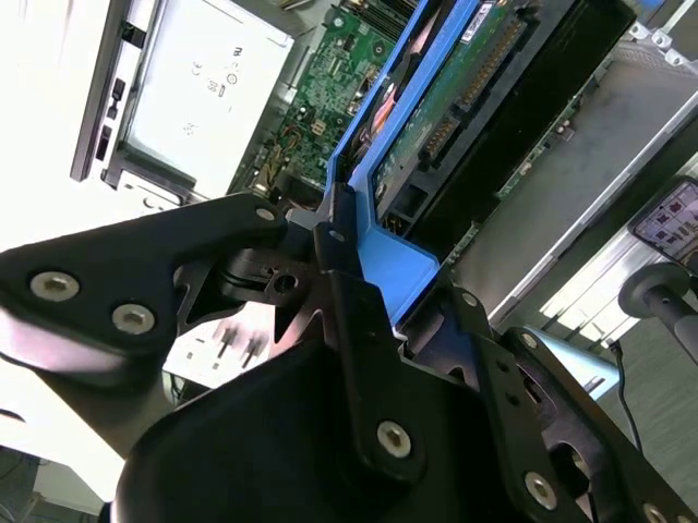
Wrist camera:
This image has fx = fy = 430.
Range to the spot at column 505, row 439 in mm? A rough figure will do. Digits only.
76
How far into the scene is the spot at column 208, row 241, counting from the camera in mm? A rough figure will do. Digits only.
92
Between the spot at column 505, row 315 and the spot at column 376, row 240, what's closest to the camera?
spot at column 376, row 240
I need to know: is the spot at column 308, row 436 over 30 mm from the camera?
Yep.
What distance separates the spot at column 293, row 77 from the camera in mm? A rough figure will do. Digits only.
410
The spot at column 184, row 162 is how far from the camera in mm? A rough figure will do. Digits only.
307
